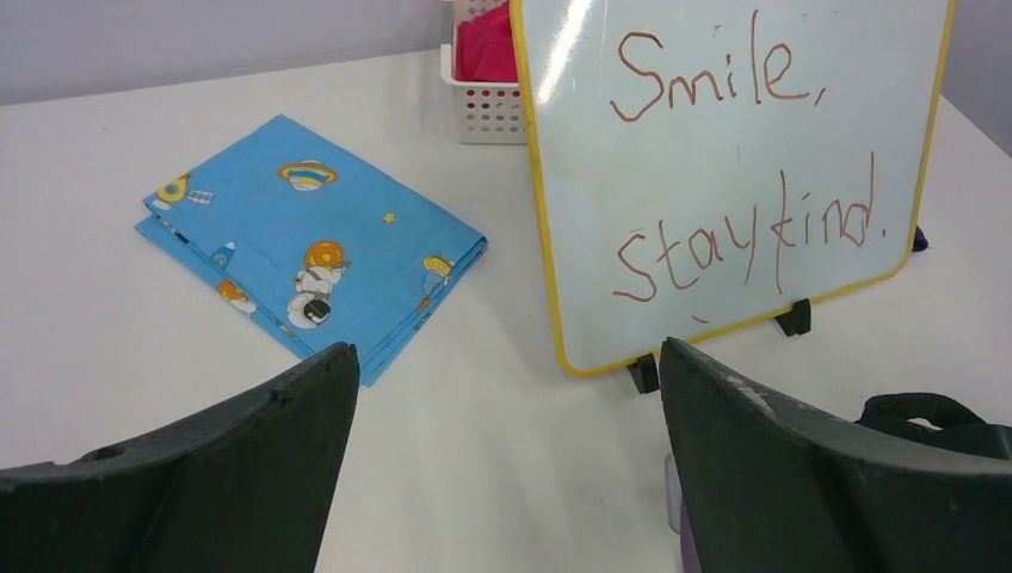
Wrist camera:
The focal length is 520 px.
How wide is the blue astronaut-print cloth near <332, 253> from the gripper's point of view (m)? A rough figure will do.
0.19 metres.
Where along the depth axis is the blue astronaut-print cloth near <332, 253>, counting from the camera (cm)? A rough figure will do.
46 centimetres.
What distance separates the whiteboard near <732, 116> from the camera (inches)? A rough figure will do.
14 inches.
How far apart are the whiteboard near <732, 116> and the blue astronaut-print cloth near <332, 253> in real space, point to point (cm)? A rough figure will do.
34 centimetres.
